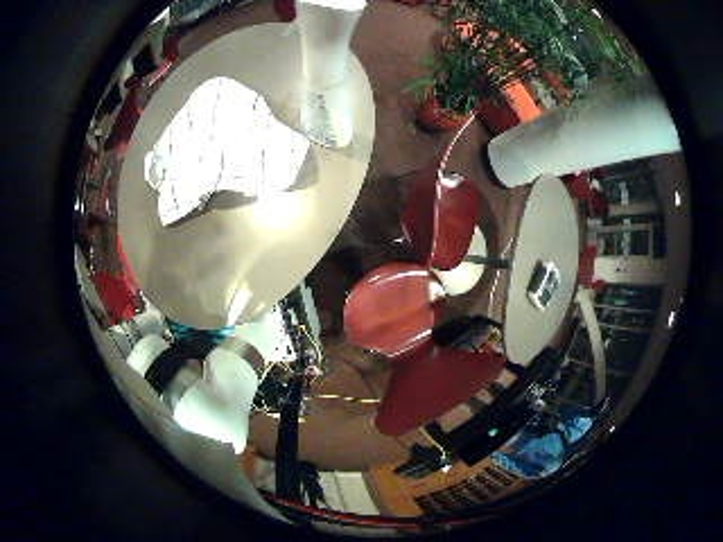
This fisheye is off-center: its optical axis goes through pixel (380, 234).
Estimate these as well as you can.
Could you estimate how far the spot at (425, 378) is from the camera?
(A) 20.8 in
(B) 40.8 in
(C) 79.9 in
A
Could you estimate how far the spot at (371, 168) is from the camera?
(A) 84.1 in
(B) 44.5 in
B
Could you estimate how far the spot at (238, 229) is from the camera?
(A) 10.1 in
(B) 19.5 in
A
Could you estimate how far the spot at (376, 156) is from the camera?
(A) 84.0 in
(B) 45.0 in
B
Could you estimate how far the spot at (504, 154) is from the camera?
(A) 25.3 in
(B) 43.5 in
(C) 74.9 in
B
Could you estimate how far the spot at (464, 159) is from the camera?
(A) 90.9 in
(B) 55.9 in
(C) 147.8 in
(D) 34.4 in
B
